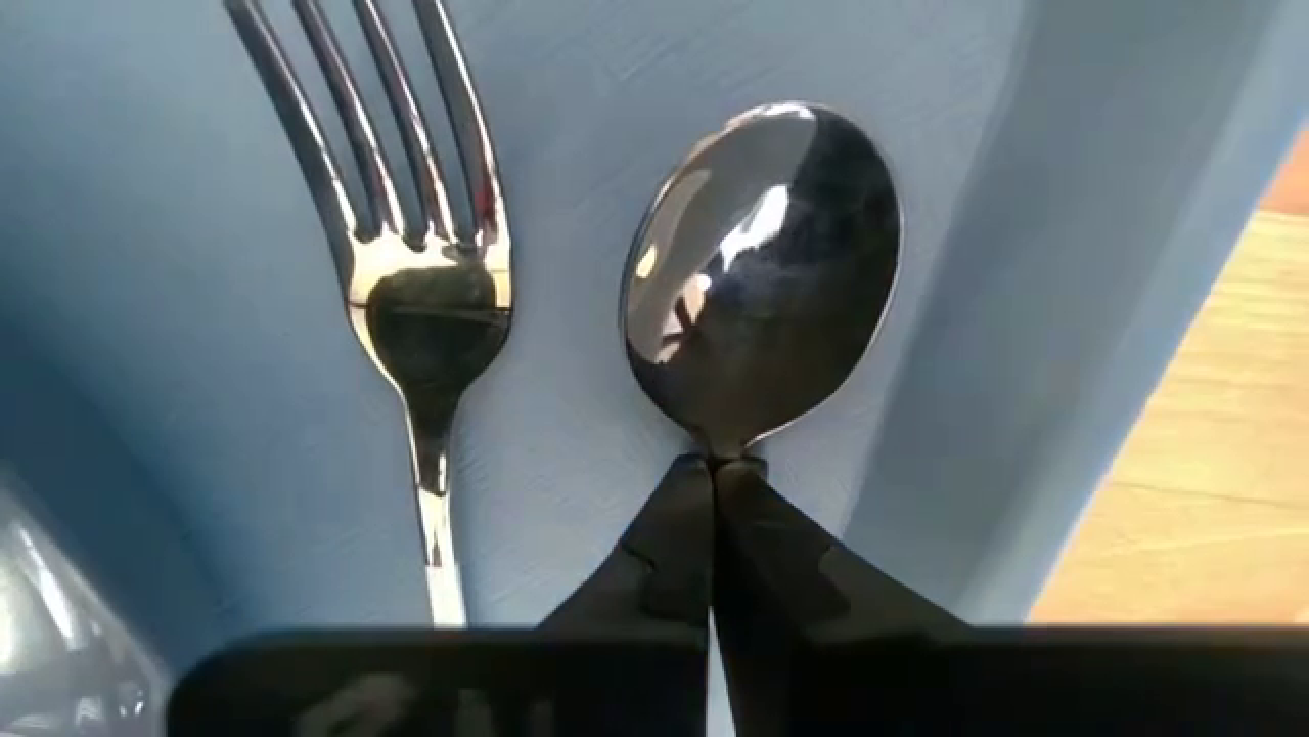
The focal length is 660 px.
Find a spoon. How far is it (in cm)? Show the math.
Location: (765, 248)
Opposite edges: (649, 391), (877, 150)
Apparent size = √((877 - 649)² + (391 - 150)²) = 332 px
Real size ≈ 5.0 cm
Distance from the camera = focal length × real size / apparent size = 660 × 5.0 / 332 = 9.9 cm
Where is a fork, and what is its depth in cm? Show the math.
Location: (420, 269)
Opposite edges: (347, 312), (508, 258)
Apparent size = √((508 - 347)² + (312 - 258)²) = 170 px
Real size ≈ 2.8 cm
Distance from the camera = focal length × real size / apparent size = 660 × 2.8 / 170 = 10.9 cm
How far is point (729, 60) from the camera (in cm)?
9.5
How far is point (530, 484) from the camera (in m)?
0.128
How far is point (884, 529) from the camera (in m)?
0.125
